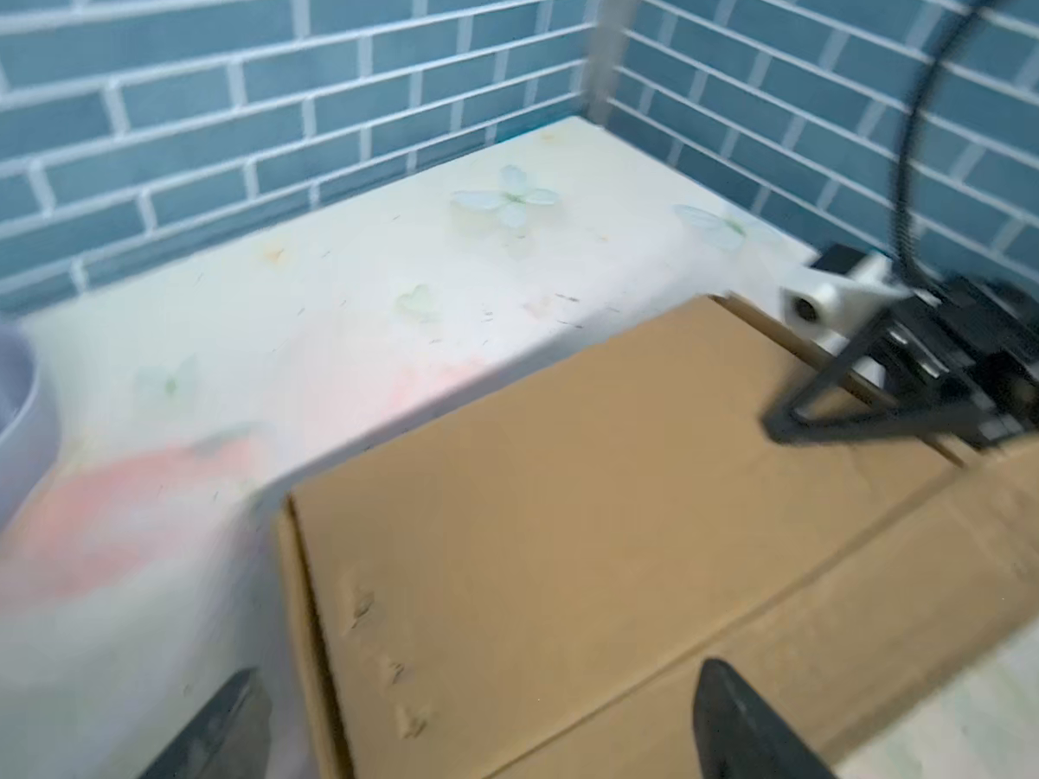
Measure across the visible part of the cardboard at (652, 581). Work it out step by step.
Physical span ≈ 29.0 cm
Edges: (315, 737), (950, 444)
Apparent span = √((950 - 315)² + (737 - 444)²) = 699 px
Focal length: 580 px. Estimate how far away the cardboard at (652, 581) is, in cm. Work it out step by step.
Depth = focal length · physical span / apparent span = 580 · 29.0 / 699 = 24.1 cm
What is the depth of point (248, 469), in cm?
36.9
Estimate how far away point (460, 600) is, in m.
0.25
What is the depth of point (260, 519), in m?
0.35
